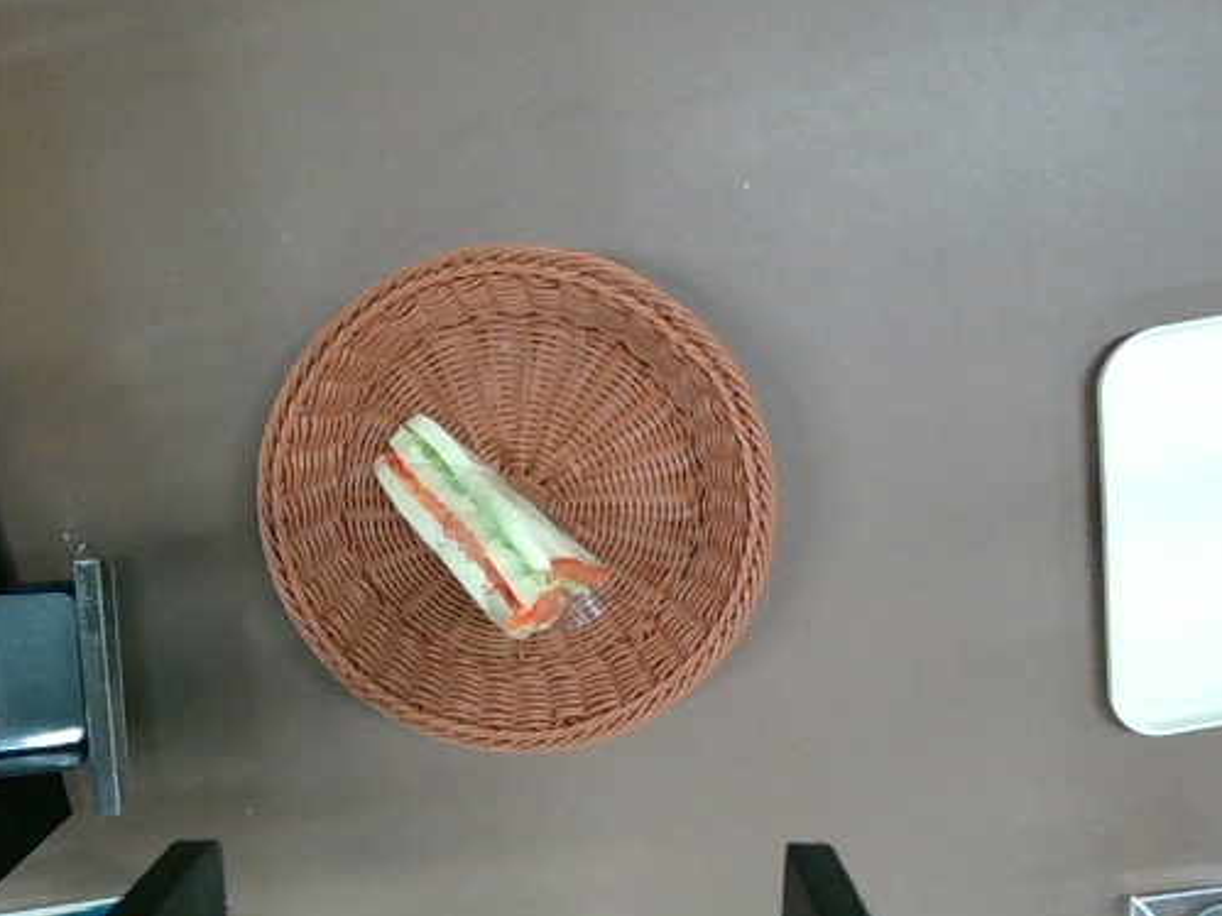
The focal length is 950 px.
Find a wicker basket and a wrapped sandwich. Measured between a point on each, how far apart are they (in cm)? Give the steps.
Wicker basket: pixel (358, 618), depth ≈ 58.3 cm
Wrapped sandwich: pixel (483, 530), depth ≈ 50.0 cm
Difference in the image plane ≈ 10.0 cm
Depth difference = 58.3 − 50.0 = 8.3 cm
Total distance = √(difference in the image plane² + depth difference²) = √(10.0² + 8.3²) = 13.0 cm
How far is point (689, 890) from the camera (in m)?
0.665
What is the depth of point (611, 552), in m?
0.588
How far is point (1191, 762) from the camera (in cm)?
63.4
